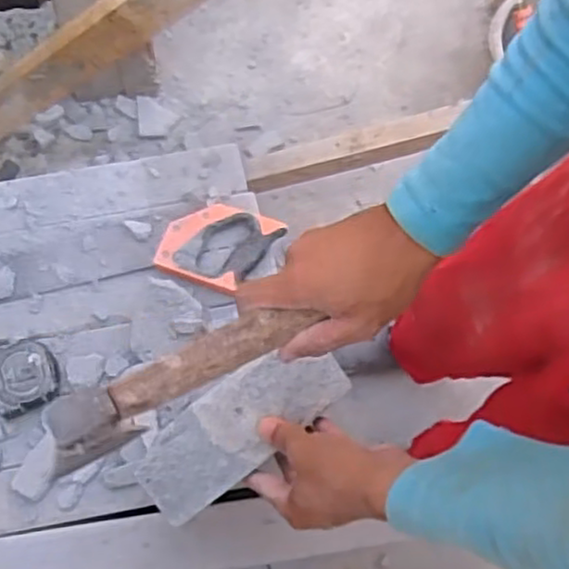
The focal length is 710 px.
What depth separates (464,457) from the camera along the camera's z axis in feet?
1.494

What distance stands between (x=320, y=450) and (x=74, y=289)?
46.7cm

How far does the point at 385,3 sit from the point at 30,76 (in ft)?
2.979

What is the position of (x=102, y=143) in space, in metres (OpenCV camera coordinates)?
(-0.353, -0.273, 1.342)

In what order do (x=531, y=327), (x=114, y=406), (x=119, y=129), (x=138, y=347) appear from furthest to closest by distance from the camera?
(x=119, y=129) → (x=138, y=347) → (x=531, y=327) → (x=114, y=406)

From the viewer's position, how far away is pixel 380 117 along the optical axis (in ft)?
4.714

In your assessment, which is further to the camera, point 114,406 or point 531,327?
point 531,327

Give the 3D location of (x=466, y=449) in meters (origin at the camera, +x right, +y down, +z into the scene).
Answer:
(0.115, 0.106, 0.463)

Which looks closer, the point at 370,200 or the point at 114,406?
the point at 114,406

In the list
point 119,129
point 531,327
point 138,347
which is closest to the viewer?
point 531,327

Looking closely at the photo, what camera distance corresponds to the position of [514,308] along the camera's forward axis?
24.29 inches

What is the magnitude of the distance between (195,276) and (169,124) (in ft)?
1.910

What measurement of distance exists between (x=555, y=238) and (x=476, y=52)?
3.383 feet

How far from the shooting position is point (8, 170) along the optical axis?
1314 millimetres

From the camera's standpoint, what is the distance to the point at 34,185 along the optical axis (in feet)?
2.973

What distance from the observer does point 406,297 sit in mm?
471

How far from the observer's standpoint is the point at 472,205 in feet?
1.462

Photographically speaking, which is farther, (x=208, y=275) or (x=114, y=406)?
(x=208, y=275)

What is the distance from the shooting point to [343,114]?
56.00 inches

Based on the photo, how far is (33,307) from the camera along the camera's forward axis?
854mm

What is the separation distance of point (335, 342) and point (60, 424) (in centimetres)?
18.7

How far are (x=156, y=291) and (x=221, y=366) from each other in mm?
385

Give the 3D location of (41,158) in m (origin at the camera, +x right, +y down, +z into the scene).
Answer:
(-0.467, -0.241, 1.321)
